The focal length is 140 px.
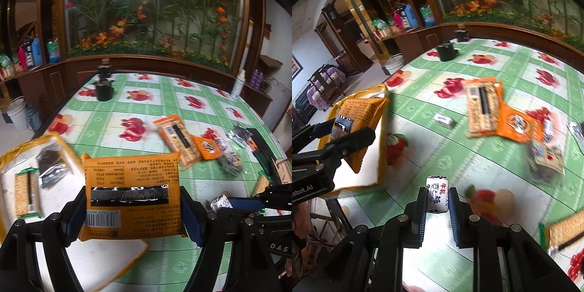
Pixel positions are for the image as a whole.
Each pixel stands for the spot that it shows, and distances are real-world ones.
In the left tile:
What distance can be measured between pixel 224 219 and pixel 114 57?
1.36 m

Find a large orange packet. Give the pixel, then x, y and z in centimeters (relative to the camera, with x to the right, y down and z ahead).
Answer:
[130, 195], at (-1.1, 3.7, 9.8)

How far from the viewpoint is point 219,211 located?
13.2 centimetres

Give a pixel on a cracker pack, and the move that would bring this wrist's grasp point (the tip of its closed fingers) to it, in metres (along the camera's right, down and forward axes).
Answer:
(27, 192), offset (-0.191, 0.041, 0.032)

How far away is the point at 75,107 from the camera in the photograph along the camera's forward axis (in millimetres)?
386

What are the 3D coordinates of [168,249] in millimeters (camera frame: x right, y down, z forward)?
(38, 158, 166)

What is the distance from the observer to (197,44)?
1045mm

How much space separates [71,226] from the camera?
6.3 centimetres

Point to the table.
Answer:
[157, 112]

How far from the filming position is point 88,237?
0.08 m

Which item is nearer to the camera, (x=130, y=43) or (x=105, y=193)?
(x=105, y=193)

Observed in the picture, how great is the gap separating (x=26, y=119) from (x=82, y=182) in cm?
181.6

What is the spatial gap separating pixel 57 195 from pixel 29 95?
1640mm

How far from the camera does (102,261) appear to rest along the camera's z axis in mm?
138

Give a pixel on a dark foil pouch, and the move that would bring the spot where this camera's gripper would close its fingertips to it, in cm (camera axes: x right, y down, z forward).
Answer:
[51,166], offset (-16.1, -0.3, 8.1)

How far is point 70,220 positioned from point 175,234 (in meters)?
0.08

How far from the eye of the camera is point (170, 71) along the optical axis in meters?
1.19

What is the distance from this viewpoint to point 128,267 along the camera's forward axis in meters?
0.12

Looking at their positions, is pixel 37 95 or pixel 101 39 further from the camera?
pixel 37 95

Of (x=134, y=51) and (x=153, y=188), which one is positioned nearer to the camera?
(x=153, y=188)

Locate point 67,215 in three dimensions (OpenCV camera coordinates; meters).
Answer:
(-0.049, 0.044, 0.069)
